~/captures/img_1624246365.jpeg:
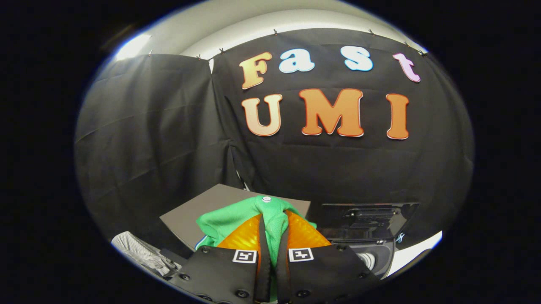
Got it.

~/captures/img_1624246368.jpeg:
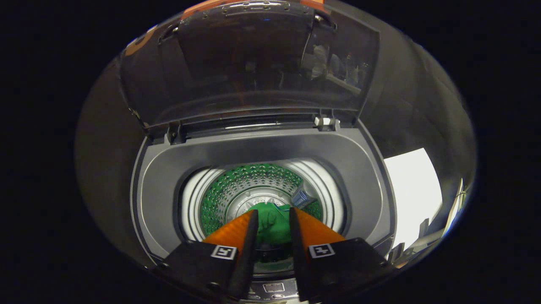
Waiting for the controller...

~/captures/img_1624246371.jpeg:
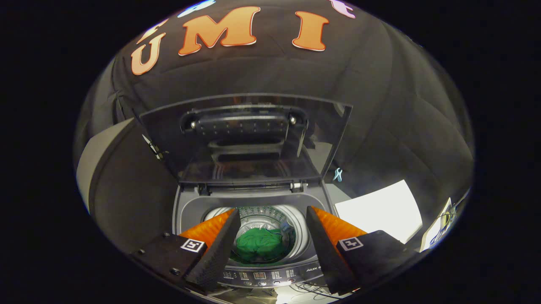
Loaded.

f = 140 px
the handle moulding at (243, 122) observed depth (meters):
0.197
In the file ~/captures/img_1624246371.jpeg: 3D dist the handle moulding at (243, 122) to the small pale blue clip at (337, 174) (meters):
1.190
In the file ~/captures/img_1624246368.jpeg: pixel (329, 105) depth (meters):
0.215
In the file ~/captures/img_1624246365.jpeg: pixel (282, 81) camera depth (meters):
0.750
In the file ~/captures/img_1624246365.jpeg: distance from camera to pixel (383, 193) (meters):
0.671
